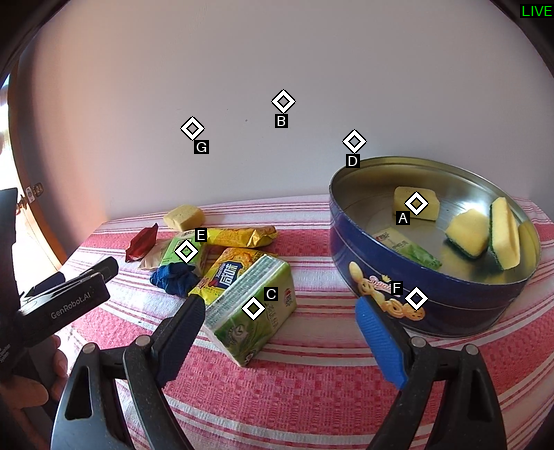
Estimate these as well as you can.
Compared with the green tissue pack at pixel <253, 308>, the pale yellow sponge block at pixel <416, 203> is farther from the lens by 108 millimetres.
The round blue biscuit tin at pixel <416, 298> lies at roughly 115 millimetres from the camera.
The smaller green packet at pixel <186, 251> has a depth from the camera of 219 millimetres.
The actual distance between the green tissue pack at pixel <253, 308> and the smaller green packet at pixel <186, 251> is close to 132 millimetres.
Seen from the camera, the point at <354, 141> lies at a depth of 285 millimetres.
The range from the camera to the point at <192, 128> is 303 millimetres.
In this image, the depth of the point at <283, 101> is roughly 266 millimetres.
